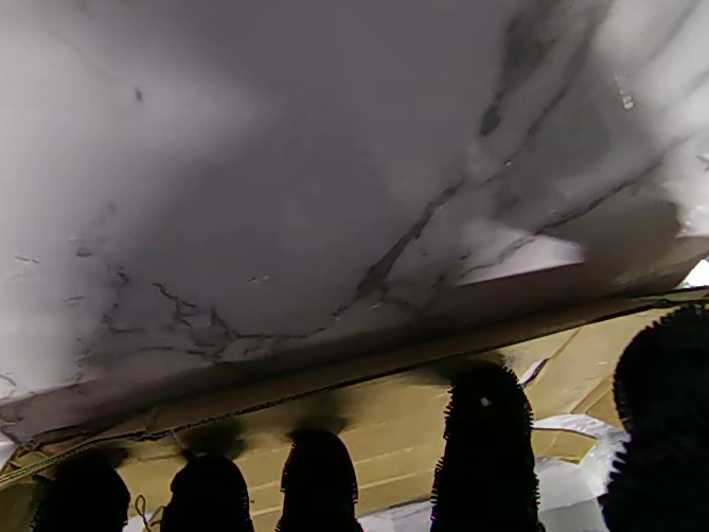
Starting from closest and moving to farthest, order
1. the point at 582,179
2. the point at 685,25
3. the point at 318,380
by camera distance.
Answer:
the point at 685,25 → the point at 582,179 → the point at 318,380

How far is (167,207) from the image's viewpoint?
7.4cm

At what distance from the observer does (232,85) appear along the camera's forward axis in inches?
2.39

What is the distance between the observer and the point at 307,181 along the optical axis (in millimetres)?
78

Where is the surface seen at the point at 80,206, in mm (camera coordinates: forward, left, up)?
(69, 34, 7)

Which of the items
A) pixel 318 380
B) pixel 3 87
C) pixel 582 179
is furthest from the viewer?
pixel 318 380

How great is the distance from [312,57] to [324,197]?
2.4 centimetres

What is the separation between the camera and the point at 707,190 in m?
0.113

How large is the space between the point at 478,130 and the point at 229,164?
0.110 feet

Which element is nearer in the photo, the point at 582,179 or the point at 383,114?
the point at 383,114

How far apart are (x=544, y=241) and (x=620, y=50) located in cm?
4.5

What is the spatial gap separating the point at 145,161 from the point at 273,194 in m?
0.018

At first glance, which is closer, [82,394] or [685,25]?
[685,25]

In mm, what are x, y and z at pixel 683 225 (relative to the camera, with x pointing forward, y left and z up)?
(125, -67, 8)

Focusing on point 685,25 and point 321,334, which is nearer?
point 685,25

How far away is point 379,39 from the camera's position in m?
0.061

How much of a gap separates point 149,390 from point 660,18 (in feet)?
0.346

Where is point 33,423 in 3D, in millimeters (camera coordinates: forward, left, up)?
(117, 68, -33)

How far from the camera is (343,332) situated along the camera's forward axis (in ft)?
0.406

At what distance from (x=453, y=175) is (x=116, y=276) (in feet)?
0.170

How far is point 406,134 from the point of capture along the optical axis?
0.247 ft

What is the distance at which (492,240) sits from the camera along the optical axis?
0.350ft

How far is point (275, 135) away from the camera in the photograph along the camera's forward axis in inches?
2.70
